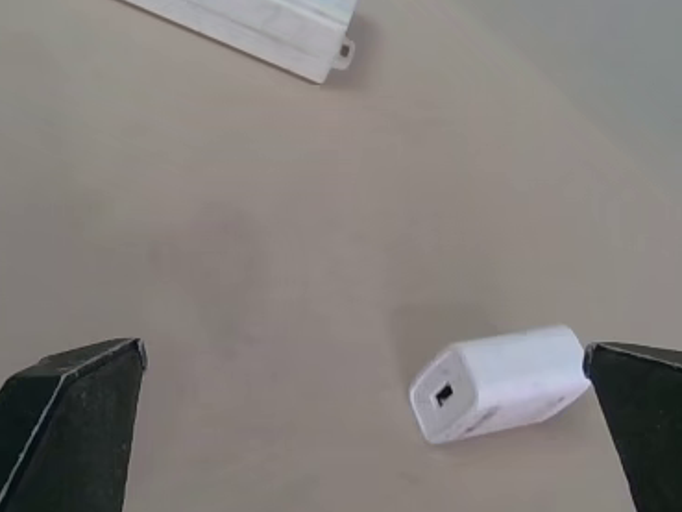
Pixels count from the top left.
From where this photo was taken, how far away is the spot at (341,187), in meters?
0.309 m
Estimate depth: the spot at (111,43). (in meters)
0.301 m
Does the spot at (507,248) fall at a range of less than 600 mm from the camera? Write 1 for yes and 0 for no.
1
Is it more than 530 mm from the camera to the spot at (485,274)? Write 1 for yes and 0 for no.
0
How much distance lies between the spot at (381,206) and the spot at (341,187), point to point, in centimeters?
1.9 cm
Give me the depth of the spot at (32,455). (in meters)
0.064 m
